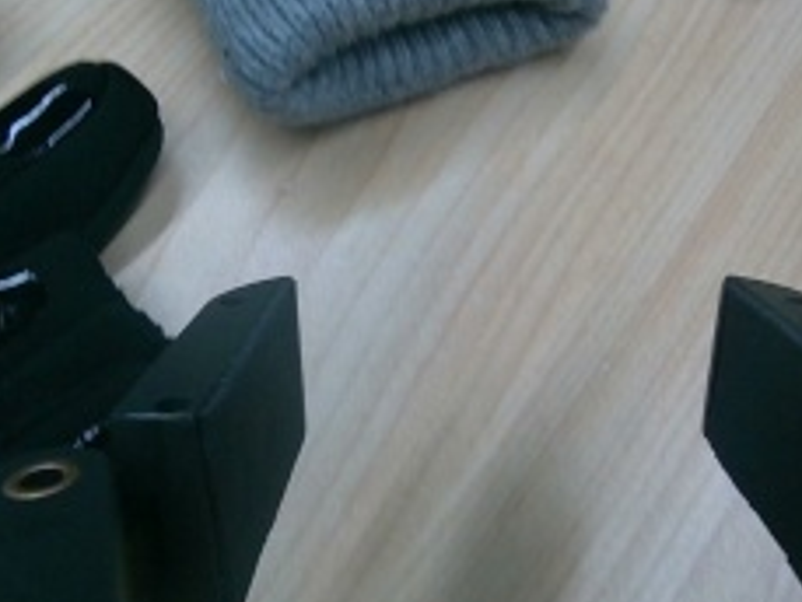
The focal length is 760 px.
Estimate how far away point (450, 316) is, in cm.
14.8
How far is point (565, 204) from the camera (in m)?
0.161
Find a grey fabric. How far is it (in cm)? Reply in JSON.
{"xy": [358, 15], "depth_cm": 13.9}
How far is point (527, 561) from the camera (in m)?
0.131
